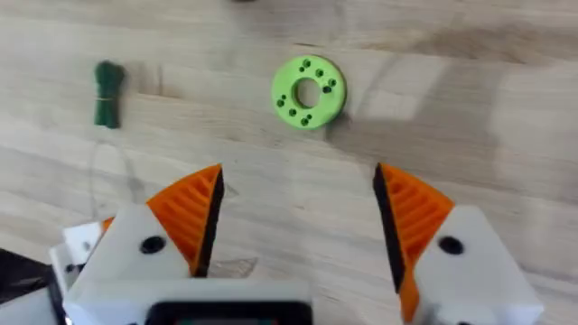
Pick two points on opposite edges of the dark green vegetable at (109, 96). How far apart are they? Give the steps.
True size ≈ 9.8 cm
Edge pixels: (109, 127), (110, 61)
Size in pixels = sqrt((110 - 109)^2 + (127 - 61)^2) = 66 px
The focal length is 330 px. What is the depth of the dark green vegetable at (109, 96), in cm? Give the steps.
Depth = focal length * true size / size in pixels = 330 * 9.8 / 66 = 49.0 cm
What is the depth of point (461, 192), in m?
0.385
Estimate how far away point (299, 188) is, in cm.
44.6
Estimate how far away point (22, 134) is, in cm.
58.6
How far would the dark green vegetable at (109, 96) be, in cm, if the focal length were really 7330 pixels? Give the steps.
Depth = focal length * true size / size in pixels = 7330 * 9.8 / 66 = 1088.4 cm
